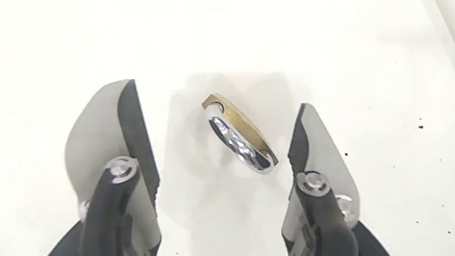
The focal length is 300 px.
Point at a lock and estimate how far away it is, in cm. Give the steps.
Pixel: (240, 142)
Edge pixels: (205, 99), (272, 167)
Size in the image = √((272 - 205)² + (167 - 99)²) = 95 px
Real size ≈ 4.7 cm
Depth = focal length · real size / size in the image = 300 · 4.7 / 95 = 14.8 cm
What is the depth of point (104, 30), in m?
0.171
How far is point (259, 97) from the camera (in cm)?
16.9
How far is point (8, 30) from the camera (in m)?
0.176
